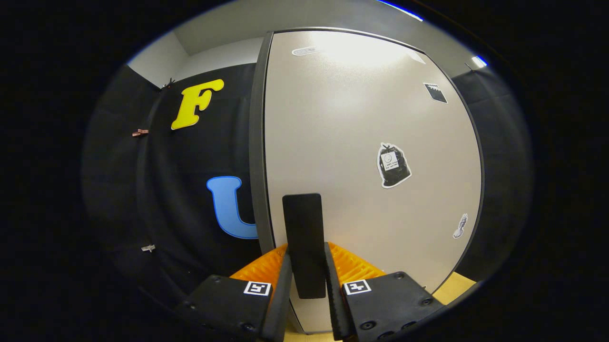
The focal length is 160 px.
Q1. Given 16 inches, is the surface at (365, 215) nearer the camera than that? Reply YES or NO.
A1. YES

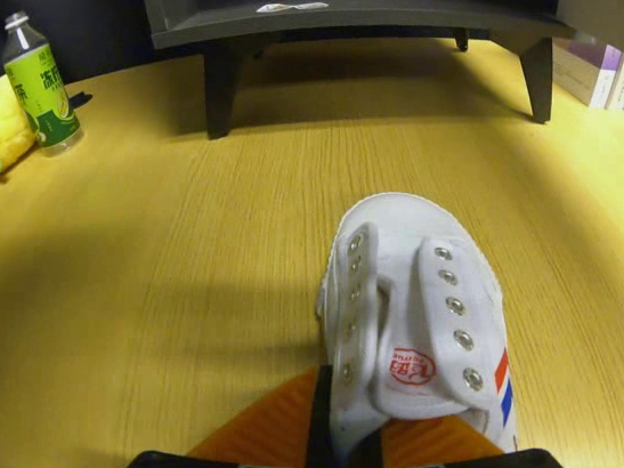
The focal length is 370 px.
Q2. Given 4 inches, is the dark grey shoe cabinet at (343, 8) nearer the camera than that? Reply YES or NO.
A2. NO

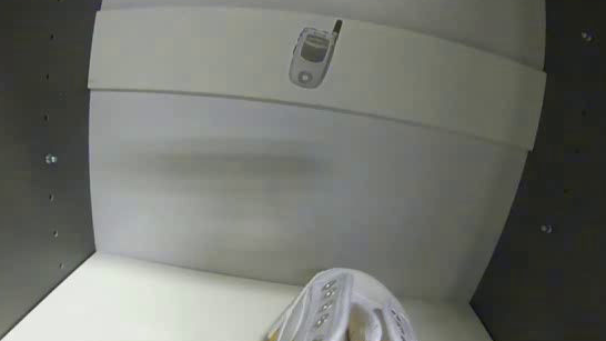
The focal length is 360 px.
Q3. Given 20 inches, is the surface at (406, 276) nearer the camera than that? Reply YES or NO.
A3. YES

